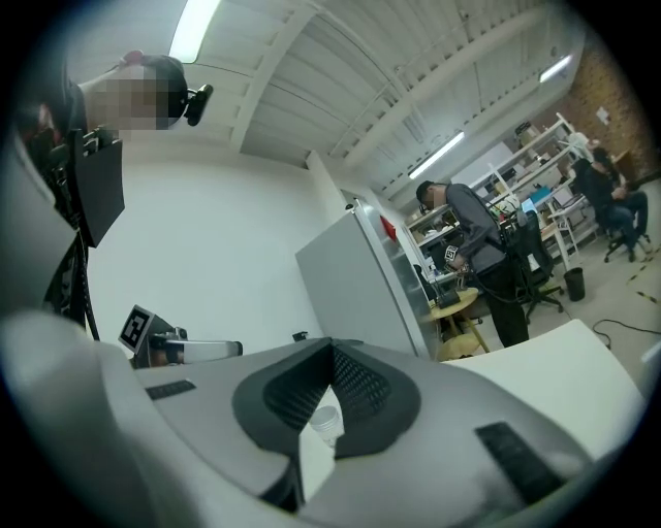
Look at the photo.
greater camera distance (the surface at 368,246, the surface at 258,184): The surface at 258,184.
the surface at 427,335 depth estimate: 633 millimeters.
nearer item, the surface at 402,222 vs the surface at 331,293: The surface at 331,293.
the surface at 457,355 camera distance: 1039 millimeters.
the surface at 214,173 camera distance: 1039 millimeters.
